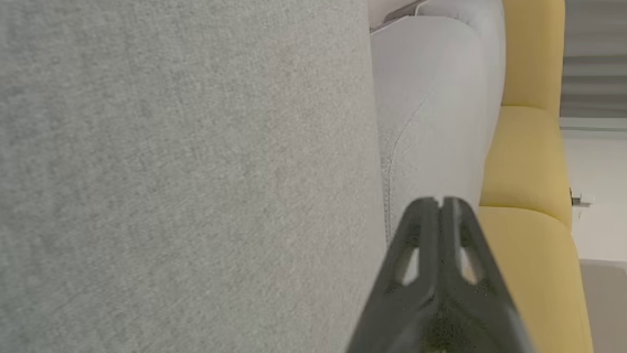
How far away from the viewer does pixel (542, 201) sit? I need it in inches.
67.4 in
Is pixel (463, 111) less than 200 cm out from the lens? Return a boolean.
true
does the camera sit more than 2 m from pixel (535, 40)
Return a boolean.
true
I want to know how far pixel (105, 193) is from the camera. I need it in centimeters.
15.8 cm
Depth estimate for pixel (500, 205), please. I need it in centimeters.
174.5 cm
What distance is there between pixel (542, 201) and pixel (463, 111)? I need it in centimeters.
84.9 cm
